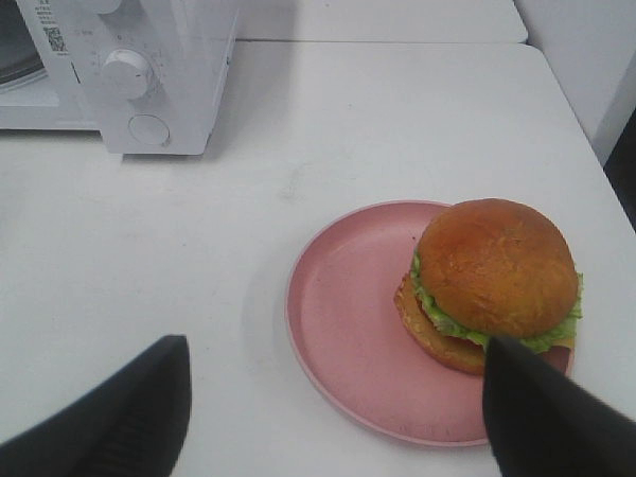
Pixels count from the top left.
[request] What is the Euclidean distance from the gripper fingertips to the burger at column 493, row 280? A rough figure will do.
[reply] 0.21 meters away.
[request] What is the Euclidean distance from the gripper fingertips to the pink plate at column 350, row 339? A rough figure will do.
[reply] 0.28 meters away.
